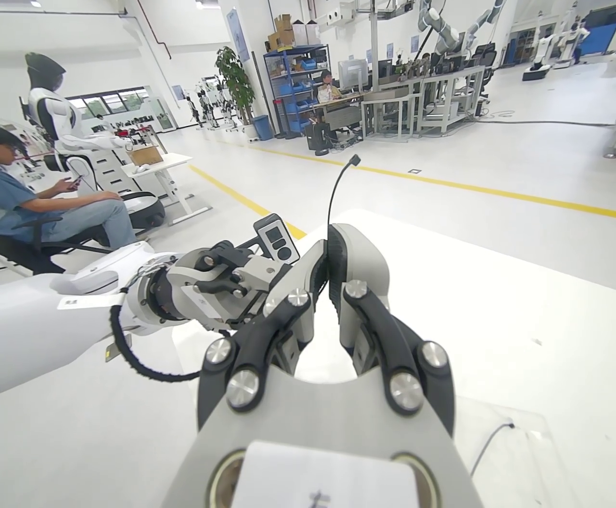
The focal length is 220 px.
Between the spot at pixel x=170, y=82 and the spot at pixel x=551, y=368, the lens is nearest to the spot at pixel x=551, y=368.
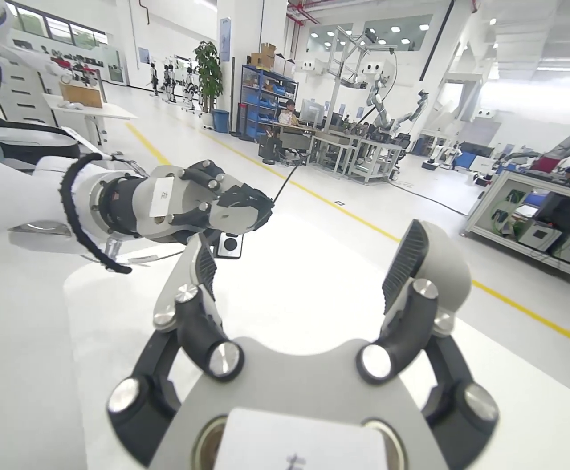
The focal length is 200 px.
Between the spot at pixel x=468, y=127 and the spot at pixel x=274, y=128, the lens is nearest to the spot at pixel x=274, y=128.
